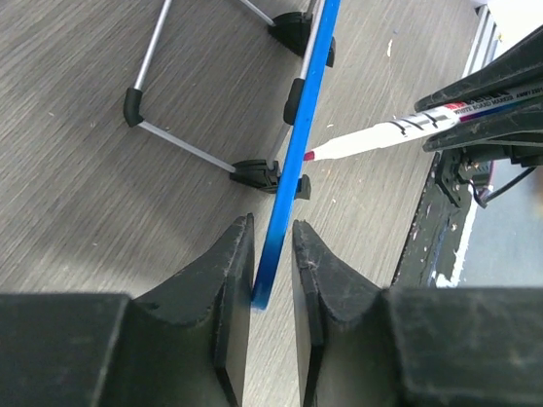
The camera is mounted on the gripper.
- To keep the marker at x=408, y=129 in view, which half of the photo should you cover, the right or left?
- left
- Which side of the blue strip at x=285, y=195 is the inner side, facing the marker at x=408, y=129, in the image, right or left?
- right
